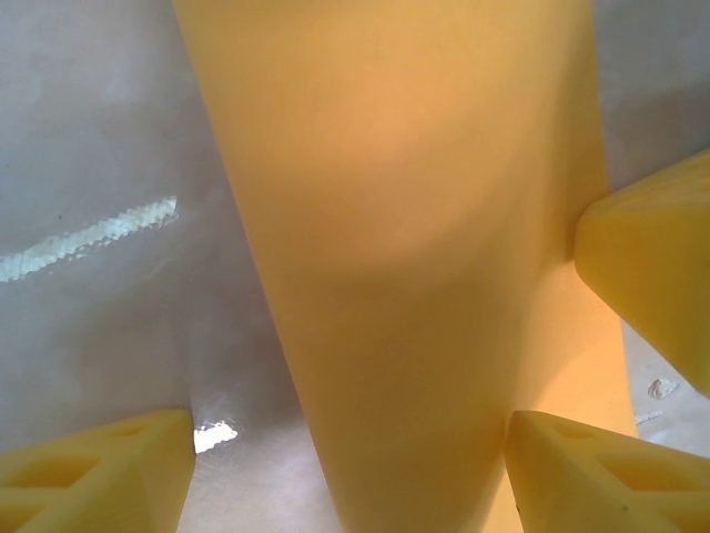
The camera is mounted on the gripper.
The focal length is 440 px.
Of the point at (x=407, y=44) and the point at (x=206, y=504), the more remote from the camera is the point at (x=206, y=504).
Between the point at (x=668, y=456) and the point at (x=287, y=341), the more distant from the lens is the point at (x=287, y=341).
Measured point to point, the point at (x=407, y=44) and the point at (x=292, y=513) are 10 centimetres apart.
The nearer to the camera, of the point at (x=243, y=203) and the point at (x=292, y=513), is the point at (x=243, y=203).
